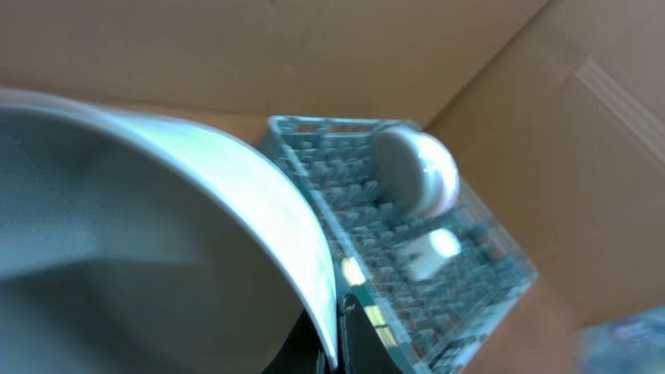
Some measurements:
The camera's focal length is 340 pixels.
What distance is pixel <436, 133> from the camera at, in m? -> 1.220
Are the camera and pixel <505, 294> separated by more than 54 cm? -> Yes.
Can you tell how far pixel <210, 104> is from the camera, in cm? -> 66.6
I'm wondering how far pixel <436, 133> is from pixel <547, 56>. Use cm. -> 39.7
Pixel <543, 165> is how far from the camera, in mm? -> 983
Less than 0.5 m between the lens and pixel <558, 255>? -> No.
